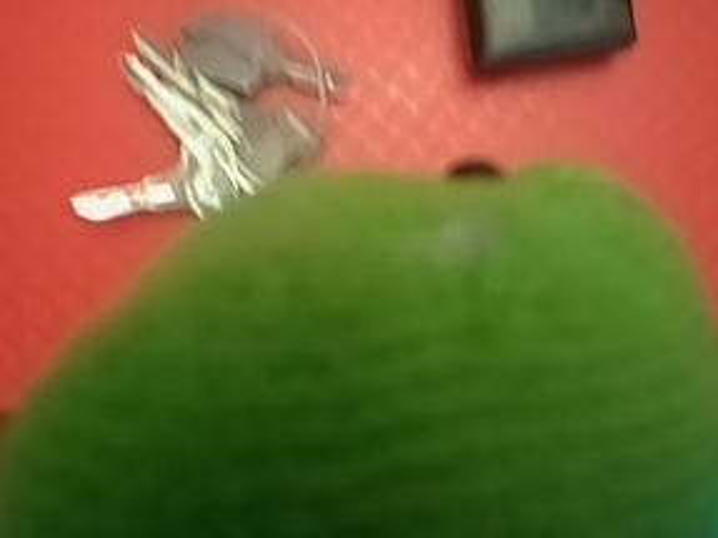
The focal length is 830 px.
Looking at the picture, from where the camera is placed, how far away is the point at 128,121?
24.2 cm

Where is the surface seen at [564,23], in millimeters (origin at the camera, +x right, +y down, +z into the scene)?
(56, -67, 218)

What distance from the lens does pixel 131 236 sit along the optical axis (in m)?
0.244

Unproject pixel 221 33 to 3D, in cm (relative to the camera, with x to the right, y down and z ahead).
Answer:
(-4.0, -6.7, 23.5)

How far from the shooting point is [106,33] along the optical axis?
0.241m

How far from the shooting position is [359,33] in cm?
24.1

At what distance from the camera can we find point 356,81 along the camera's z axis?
9.53 inches

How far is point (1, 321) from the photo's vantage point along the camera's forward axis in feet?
0.807

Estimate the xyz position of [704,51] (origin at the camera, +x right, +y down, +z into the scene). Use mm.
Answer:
(106, -66, 242)

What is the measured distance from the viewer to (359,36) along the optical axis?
0.241 m

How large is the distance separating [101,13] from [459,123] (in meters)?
0.111

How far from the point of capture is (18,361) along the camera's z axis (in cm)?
24.7

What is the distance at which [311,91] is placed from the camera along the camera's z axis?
0.241 metres
